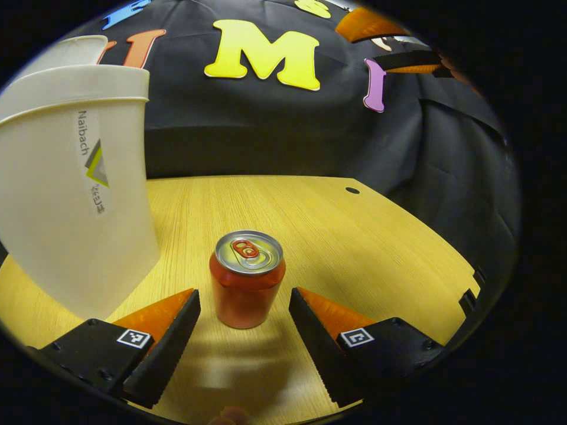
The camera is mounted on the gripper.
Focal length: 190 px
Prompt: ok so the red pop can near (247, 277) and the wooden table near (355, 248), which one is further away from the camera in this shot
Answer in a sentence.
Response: I think the wooden table.

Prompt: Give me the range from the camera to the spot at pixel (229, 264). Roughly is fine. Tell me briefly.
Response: Estimated at 11 cm.

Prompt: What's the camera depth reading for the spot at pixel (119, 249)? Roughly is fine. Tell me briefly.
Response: About 13 cm from the camera.

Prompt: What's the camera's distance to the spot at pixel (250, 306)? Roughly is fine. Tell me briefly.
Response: Depth: 13 cm.

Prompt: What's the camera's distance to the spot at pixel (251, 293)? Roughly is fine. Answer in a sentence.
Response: The camera is 12 cm from the spot at pixel (251, 293).

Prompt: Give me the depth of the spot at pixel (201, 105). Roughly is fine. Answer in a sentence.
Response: The camera is 37 cm from the spot at pixel (201, 105).

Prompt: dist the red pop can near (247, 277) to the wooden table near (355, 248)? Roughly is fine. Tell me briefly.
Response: Around 27 cm, point to point.

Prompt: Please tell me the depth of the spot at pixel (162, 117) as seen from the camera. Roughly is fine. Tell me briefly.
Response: 34 cm from the camera.

